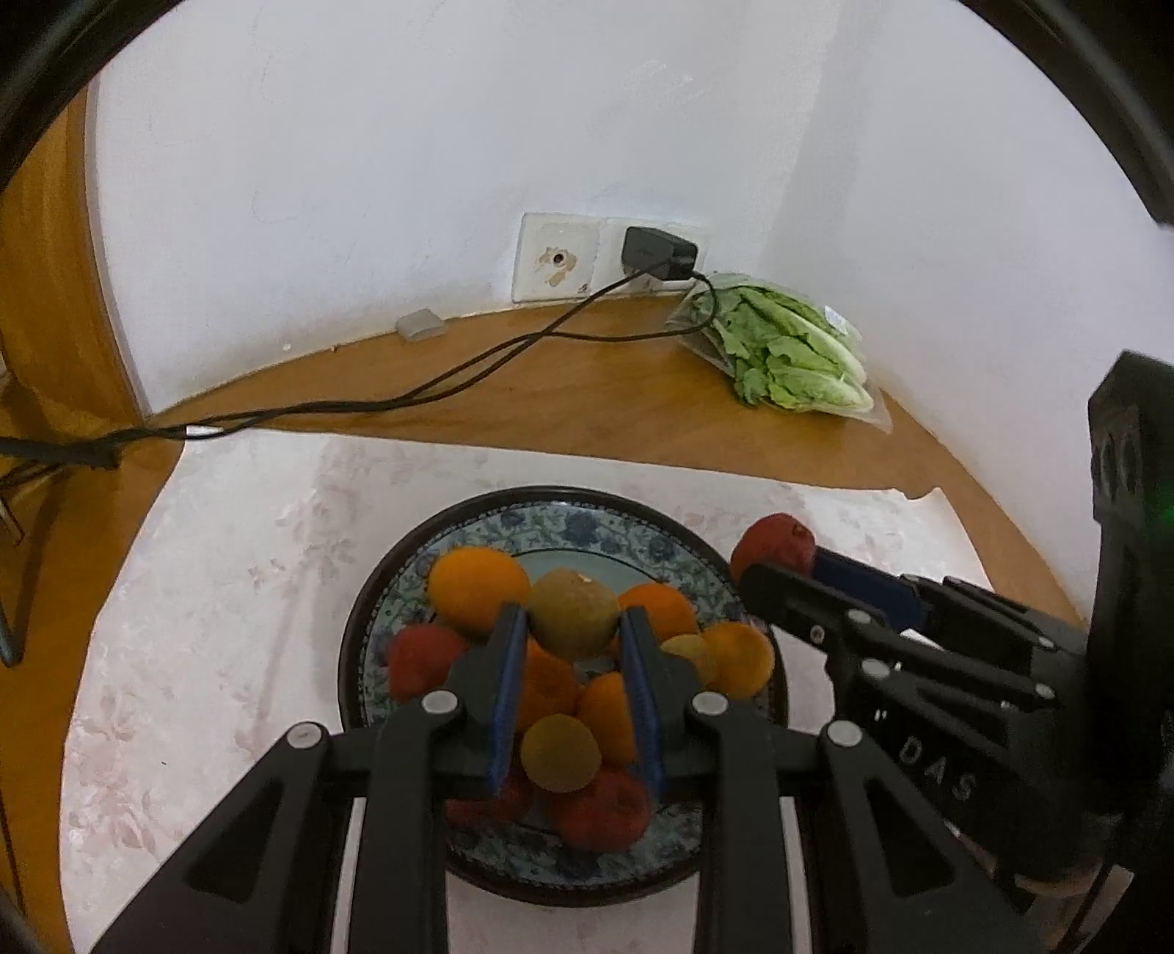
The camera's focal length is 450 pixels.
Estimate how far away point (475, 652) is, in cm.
9.6
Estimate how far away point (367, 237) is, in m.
0.263
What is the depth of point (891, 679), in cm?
7.2
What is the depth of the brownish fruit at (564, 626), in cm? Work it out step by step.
Physical span ≈ 2.3 cm
Endpoints: (552, 653), (588, 577)
Apparent span = √((588 − 552)² + (653 − 577)²) = 84 px
Distance = focal length × physical span / apparent span = 450 × 2.3 / 84 = 12.3 cm
